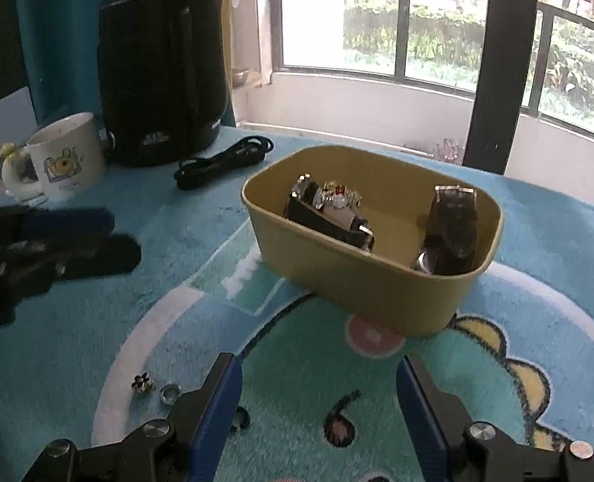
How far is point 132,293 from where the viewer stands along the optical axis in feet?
0.754

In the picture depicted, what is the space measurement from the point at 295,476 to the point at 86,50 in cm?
72.9

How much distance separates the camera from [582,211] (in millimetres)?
287

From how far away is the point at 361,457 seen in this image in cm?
13.6

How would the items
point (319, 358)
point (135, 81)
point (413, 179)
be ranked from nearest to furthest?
point (319, 358) < point (413, 179) < point (135, 81)

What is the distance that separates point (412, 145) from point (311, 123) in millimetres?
597

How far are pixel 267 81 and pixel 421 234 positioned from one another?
1.967m

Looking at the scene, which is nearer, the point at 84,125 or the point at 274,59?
the point at 84,125

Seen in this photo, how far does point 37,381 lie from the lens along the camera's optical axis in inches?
6.61

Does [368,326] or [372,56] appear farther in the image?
[372,56]

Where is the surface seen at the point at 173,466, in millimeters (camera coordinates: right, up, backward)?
(-30, -51, -65)

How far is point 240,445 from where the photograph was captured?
0.474ft

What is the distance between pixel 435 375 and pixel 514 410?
50 millimetres

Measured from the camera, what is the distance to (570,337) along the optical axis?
0.565 ft

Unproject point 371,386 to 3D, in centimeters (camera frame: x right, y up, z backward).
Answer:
(3.8, -7.5, -16.7)

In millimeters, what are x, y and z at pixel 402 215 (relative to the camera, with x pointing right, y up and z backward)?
(83, 21, -268)

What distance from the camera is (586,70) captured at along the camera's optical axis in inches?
44.90

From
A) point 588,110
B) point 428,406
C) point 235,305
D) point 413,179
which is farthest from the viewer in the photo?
point 588,110

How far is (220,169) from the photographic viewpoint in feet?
1.162

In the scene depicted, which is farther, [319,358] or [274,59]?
[274,59]

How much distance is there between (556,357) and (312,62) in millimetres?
2044

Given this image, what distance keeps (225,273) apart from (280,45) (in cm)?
202.0

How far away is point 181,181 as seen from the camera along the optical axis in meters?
0.337
